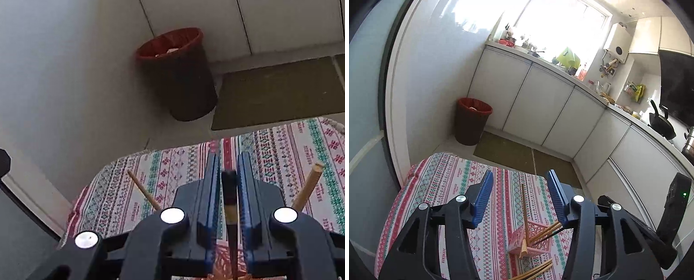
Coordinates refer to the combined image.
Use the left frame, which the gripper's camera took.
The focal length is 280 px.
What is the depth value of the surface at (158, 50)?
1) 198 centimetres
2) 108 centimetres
2
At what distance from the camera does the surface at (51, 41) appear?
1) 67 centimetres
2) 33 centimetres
1
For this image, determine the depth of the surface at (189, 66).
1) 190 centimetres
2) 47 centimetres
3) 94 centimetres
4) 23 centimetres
3
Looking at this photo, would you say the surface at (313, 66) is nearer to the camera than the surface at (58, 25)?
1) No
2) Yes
1
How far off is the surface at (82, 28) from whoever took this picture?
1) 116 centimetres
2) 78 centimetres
2
